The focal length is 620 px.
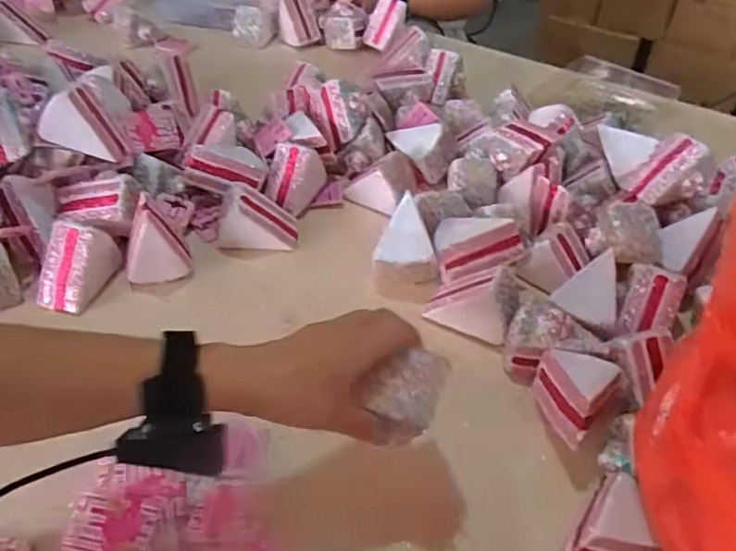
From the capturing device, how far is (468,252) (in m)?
0.678

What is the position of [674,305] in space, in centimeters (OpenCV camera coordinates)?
(31.4, 3.1, 63.2)

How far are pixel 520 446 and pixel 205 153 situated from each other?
0.501 meters

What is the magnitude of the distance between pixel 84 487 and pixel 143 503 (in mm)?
52

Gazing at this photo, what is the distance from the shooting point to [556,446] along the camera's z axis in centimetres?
57.2

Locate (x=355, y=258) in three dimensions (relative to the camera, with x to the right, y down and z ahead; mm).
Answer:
(-14, -20, 709)

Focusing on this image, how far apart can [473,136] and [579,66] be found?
462 millimetres

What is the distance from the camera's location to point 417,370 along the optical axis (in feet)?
1.439

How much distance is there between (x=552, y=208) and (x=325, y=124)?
0.347 metres

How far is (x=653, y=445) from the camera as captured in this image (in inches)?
17.51

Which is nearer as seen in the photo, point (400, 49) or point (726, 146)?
point (726, 146)

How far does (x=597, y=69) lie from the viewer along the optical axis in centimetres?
115.8

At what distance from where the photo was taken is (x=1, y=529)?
0.485 metres

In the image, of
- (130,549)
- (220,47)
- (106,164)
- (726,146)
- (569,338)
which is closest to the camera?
(130,549)

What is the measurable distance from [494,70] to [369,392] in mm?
892

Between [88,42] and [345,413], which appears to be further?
[88,42]

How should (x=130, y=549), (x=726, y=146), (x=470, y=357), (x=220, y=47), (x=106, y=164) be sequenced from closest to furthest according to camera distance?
1. (x=130, y=549)
2. (x=470, y=357)
3. (x=106, y=164)
4. (x=726, y=146)
5. (x=220, y=47)

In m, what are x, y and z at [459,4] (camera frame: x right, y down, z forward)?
(0.201, -0.597, 1.357)

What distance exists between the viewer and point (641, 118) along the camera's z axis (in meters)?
1.032

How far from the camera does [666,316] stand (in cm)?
62.8

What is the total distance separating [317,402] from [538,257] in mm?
355

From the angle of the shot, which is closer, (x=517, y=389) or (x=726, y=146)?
(x=517, y=389)

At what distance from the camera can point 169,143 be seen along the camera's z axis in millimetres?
806
